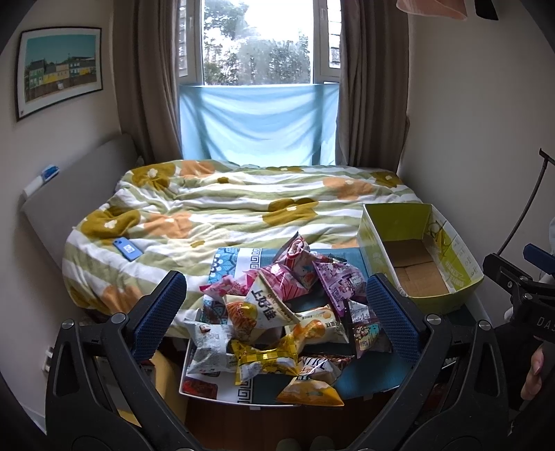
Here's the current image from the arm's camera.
### Is the surface at x=205, y=164 set back farther from the camera than the surface at x=453, y=235? Write 1 for yes and 0 for no.
1

### Depth estimate for the surface at x=273, y=42, please.
121.1 centimetres

### Estimate how far the surface at x=254, y=55 lies from the surface at x=205, y=164 in the physical scene.
89.7 centimetres

### I need to know which is nearer the camera, the surface at x=109, y=240 or the surface at x=191, y=192.
the surface at x=109, y=240

### In this picture, how far from the camera is the surface at x=275, y=34?
116.8 centimetres

### Can you tell how far the surface at x=254, y=55 is from the camera?
126.1 centimetres

